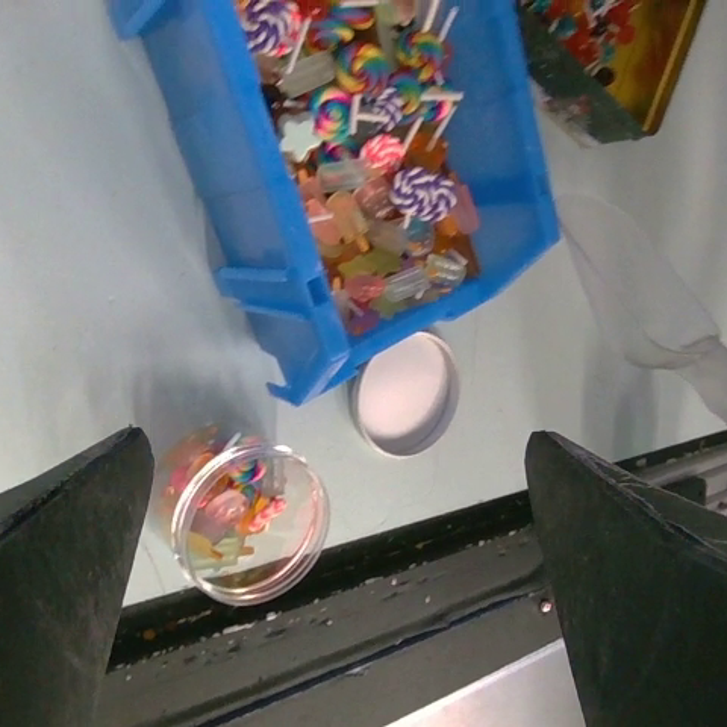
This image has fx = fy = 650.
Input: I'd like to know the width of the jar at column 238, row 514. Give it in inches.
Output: Roughly 3.3 in.
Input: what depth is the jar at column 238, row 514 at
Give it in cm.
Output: Roughly 35.6 cm.
